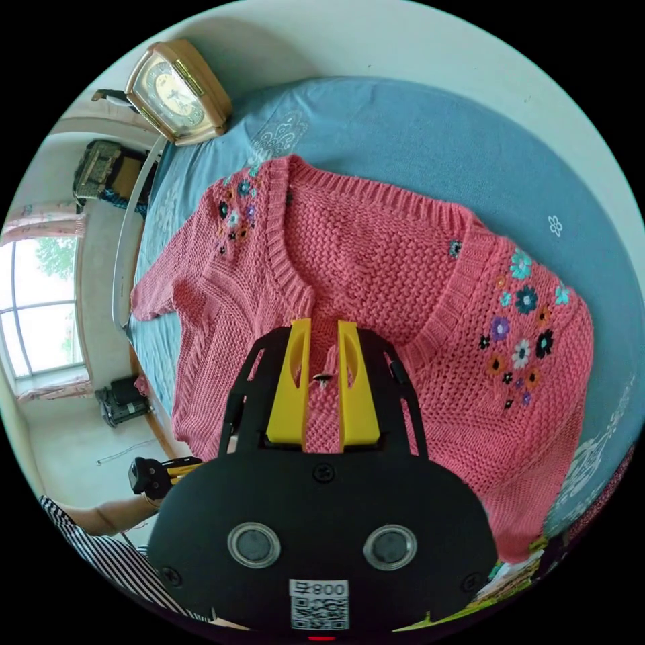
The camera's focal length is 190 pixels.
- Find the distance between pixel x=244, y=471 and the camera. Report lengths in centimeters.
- Roughly 4.3 centimeters from the viewpoint.
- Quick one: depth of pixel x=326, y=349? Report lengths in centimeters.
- I'd say 18.6 centimeters.
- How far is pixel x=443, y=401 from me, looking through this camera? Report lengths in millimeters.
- 142 millimeters, roughly.
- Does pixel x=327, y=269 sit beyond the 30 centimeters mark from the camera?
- No
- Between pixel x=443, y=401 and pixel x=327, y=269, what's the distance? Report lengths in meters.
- The distance is about 0.165 meters.
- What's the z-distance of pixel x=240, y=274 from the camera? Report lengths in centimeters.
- Approximately 22.4 centimeters.
